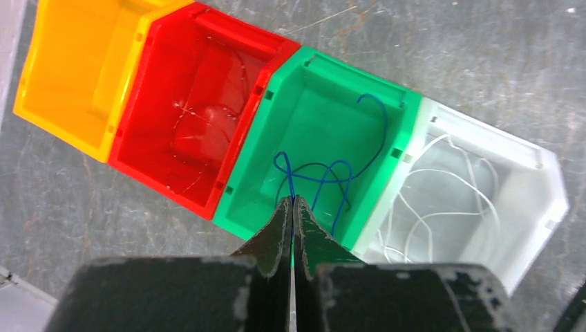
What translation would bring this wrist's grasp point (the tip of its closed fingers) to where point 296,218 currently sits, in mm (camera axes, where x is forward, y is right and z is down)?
(-37, 2, 0)

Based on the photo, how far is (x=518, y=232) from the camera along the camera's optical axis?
232mm

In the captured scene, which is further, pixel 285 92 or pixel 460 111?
pixel 460 111

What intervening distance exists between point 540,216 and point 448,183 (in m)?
0.08

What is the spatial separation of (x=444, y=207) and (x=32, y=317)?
0.60 metres

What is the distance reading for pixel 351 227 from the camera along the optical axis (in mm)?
241

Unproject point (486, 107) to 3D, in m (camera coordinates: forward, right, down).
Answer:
(0.284, 0.182, -0.056)

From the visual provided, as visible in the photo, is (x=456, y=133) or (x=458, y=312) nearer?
(x=458, y=312)

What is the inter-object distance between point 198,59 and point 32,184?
30.4cm

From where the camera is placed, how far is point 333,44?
12.08 inches

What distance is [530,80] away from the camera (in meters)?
0.28

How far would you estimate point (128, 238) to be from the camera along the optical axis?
383 millimetres

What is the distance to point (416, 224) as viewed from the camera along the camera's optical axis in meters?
0.30

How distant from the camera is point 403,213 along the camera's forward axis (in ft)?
1.00

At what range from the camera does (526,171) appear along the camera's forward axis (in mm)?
251

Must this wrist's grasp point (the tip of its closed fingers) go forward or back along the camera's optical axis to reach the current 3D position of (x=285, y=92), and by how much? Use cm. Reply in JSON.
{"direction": "forward", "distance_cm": 11.2}

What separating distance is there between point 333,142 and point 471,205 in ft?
0.49

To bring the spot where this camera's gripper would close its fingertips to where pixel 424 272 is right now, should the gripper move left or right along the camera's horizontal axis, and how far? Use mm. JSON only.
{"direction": "right", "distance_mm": 16}

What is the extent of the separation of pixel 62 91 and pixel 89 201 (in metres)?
0.14

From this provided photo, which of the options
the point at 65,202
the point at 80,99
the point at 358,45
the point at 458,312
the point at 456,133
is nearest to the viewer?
the point at 458,312

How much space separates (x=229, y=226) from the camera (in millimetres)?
262

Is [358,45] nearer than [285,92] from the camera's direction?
No

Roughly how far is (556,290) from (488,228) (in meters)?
0.10

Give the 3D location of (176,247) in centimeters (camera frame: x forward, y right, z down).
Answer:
(37.0, -15.1, 10.2)

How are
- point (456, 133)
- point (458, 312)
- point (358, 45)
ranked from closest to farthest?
1. point (458, 312)
2. point (456, 133)
3. point (358, 45)

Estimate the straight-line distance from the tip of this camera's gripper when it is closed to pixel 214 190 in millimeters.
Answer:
131

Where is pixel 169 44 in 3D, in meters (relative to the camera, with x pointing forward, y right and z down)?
(0.278, -0.120, -0.114)
